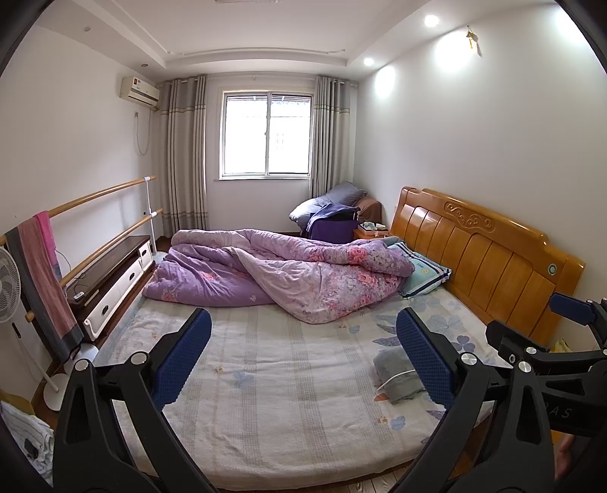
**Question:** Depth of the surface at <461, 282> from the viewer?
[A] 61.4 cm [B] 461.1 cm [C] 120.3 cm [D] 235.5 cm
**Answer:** C

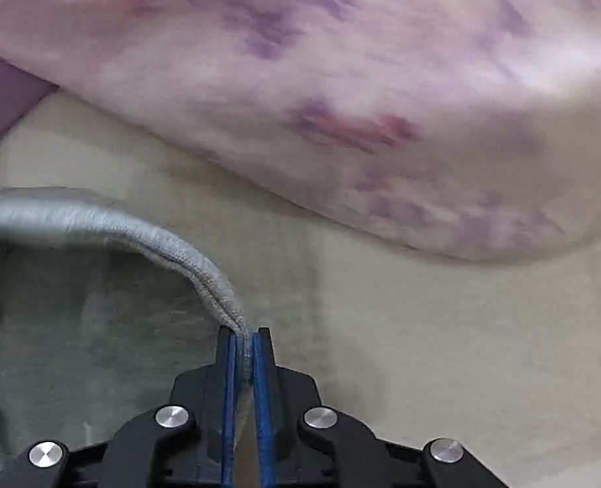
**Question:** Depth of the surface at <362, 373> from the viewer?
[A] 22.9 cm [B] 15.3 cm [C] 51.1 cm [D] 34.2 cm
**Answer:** B

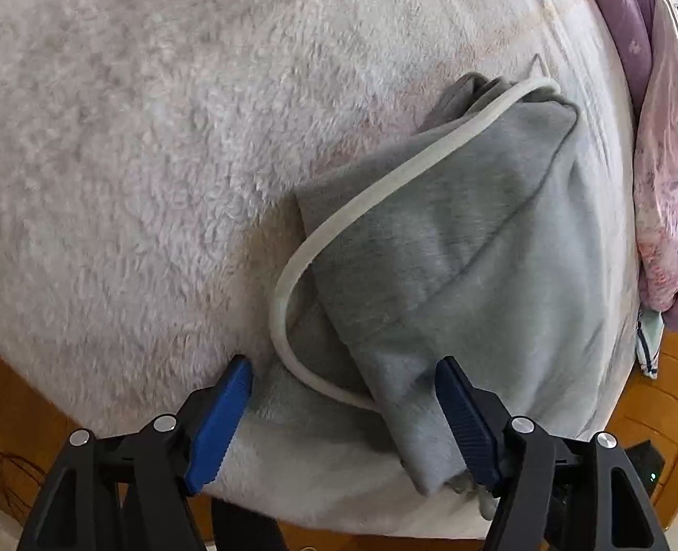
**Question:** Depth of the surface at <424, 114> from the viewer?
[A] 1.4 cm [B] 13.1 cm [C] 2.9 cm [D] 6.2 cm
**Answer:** B

